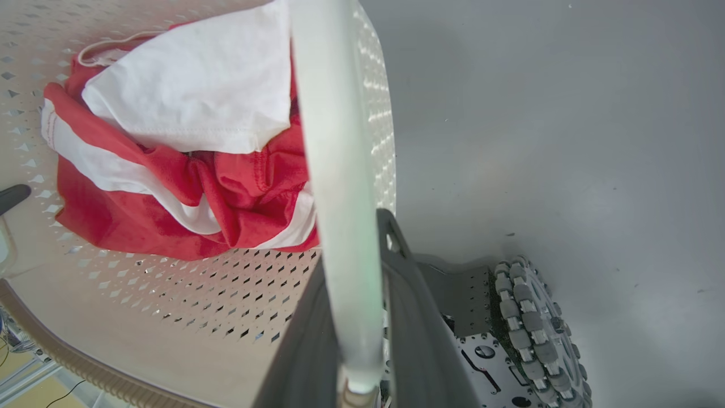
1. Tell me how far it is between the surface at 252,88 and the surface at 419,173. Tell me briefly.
Approximately 13.1in.
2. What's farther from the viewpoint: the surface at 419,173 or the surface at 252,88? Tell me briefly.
The surface at 419,173 sits farther back.
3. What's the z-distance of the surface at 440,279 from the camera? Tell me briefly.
The surface at 440,279 sits about 21.4in away.
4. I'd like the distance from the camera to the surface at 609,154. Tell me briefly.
Close to 14.8in.
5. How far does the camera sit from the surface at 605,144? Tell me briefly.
Maybe 14.6in.
